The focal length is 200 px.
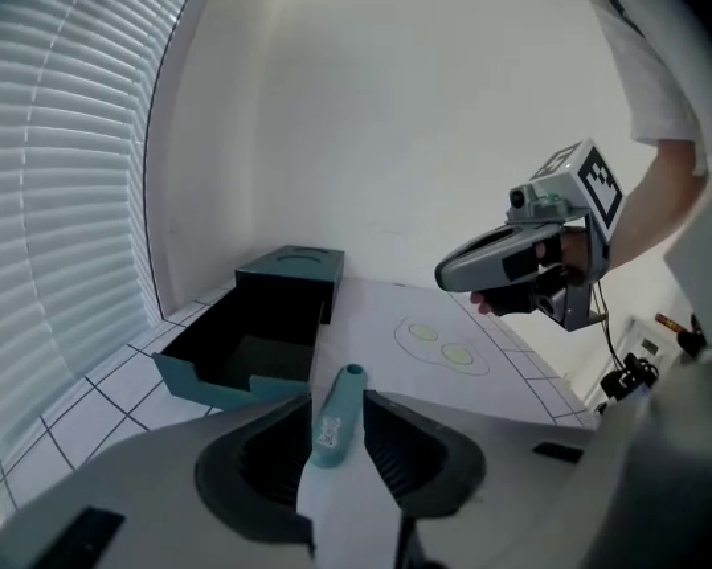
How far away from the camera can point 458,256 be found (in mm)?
156

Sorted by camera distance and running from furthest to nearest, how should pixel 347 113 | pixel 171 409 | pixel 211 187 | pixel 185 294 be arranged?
pixel 347 113
pixel 211 187
pixel 185 294
pixel 171 409

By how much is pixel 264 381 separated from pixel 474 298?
0.641 feet

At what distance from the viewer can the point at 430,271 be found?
50.0 cm

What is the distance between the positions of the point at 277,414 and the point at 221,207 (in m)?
0.415

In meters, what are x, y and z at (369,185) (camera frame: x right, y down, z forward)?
(0.035, -0.228, 0.442)

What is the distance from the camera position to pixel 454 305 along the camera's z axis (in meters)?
0.428

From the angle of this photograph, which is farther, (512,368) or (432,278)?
(432,278)

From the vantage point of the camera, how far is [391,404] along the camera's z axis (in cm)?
7.9

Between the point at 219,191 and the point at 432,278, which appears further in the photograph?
the point at 432,278

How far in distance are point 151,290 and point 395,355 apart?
0.350 m

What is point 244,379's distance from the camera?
0.181 m

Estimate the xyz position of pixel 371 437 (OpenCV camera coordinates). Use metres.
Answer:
(0.009, 0.077, 0.085)

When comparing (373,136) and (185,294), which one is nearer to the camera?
(185,294)

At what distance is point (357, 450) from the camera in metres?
0.122

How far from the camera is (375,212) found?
46.0cm

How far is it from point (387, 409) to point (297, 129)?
1.817 ft

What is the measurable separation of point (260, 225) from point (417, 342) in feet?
1.465

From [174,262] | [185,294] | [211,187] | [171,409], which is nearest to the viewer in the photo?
[171,409]

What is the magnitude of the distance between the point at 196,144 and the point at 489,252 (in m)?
0.424

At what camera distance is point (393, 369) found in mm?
216

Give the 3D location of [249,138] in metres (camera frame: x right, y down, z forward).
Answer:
(-0.242, -0.356, 0.380)

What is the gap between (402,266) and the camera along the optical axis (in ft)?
1.632
